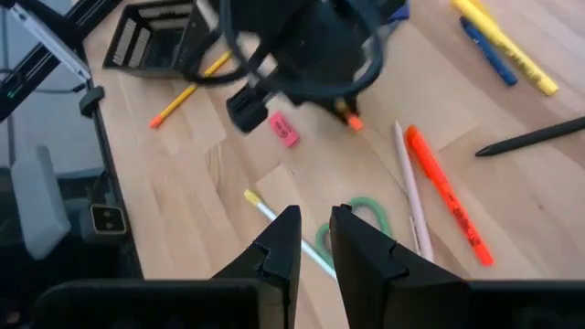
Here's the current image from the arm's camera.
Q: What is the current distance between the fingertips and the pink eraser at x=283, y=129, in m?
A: 0.250
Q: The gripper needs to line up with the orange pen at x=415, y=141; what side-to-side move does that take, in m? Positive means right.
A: 0.110
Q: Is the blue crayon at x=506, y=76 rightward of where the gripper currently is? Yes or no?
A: yes
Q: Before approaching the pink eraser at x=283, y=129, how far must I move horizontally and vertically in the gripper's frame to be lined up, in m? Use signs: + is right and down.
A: (-0.018, 0.026)
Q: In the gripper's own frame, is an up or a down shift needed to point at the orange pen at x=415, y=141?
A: down
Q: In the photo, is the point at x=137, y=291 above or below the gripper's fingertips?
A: below
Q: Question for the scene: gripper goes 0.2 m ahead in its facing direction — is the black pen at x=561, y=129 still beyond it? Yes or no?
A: no
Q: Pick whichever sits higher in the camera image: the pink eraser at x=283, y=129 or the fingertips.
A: the pink eraser at x=283, y=129
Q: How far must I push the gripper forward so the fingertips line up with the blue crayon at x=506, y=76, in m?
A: 0.186
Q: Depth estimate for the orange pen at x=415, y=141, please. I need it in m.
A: 0.286
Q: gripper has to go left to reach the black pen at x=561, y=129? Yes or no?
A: no
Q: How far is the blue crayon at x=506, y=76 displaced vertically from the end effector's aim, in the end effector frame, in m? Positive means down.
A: -0.039
